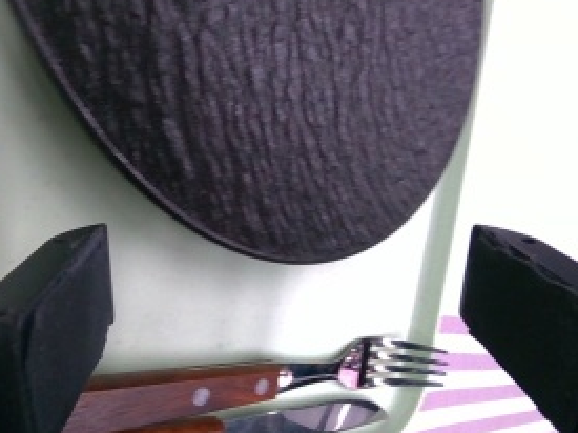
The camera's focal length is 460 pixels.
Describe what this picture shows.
A dark plate sits on a pale tray with a wooden-handled fork and knife beside it, and gripper fingers show at both sides.
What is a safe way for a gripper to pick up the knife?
Grip it by its handle and keep clear of the blade.
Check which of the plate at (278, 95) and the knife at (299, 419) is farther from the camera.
knife
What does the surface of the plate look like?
It is covered in wavy, rippled ridges.
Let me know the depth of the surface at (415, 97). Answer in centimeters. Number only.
19.2
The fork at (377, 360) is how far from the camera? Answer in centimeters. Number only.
22.1
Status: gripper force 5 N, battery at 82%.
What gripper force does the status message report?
The reported gripper force is 5 N.
